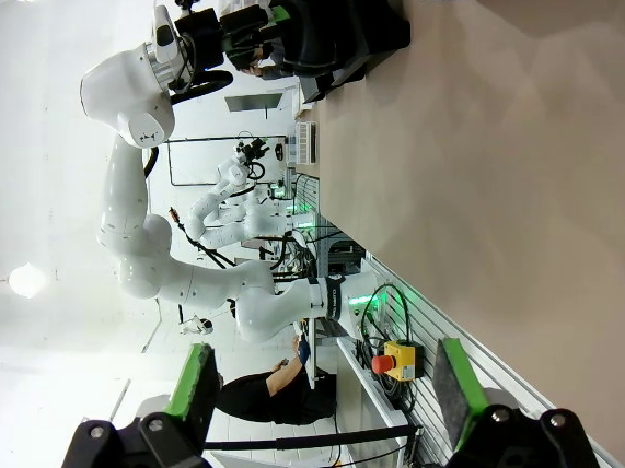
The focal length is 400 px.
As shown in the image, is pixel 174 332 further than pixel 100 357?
Yes

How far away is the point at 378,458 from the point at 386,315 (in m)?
0.38

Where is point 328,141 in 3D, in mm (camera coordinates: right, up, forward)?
(45, 251, 1056)

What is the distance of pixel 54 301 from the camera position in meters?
4.67

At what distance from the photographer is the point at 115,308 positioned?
4997 mm

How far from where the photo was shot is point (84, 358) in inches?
155.36

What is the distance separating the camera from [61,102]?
14.589ft

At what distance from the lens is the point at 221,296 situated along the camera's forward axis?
3.181 ft

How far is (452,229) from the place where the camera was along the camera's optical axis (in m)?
0.42

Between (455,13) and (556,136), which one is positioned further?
(455,13)

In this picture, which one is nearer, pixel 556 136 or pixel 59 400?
pixel 556 136

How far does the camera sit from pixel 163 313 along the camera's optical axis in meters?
5.33

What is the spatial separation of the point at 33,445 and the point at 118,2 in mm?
5513

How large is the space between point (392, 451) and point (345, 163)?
671 millimetres

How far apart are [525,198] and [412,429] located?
0.59 m

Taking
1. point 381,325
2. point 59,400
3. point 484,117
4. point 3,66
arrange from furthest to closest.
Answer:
point 3,66 → point 59,400 → point 381,325 → point 484,117

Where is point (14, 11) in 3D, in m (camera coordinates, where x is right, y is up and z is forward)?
(-4.349, 3.294, 3.920)

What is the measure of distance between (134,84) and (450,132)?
437mm

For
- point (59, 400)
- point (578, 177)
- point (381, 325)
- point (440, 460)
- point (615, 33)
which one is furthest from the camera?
point (59, 400)

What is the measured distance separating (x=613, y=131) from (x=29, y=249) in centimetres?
592.2

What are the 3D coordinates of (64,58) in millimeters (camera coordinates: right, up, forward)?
(-3446, 2461, 4364)

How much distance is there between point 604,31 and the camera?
180 millimetres

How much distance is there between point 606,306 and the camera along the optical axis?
201mm
